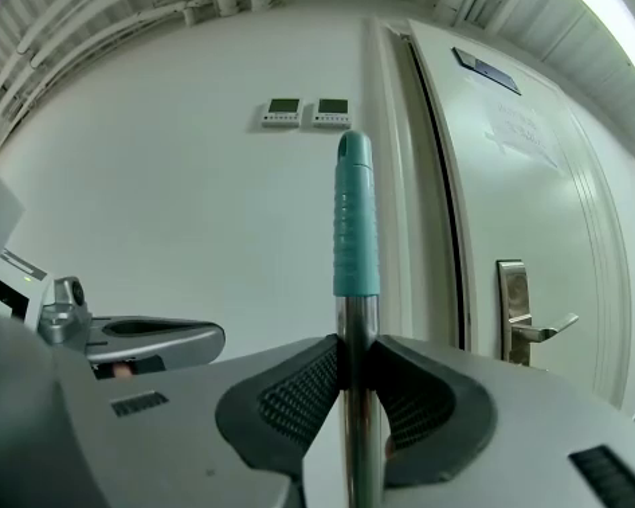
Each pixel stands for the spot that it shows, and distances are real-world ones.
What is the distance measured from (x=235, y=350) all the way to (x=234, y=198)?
0.268m

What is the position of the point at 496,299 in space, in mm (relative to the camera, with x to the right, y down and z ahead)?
(291, 85, 256)

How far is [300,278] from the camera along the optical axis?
1.135 feet

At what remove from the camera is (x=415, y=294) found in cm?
30.8

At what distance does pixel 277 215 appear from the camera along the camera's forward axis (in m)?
0.366

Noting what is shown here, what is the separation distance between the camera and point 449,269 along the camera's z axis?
0.341 meters

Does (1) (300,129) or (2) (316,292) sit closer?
(2) (316,292)

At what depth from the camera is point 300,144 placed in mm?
390

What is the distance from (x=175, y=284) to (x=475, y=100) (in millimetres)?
810

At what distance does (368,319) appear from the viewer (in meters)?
0.101

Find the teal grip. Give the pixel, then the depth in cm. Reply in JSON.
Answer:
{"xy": [353, 226], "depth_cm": 10.4}

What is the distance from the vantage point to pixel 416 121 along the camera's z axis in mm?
395

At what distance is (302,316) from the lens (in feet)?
1.101

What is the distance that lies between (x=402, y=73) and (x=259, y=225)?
59.6cm

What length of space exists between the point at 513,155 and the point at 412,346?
1.802 ft

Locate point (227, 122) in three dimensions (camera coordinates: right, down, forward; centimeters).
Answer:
(-22.1, -29.4, 40.9)

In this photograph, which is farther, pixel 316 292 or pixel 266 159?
pixel 266 159

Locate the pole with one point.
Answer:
(353, 428)

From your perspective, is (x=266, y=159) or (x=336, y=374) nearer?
(x=336, y=374)
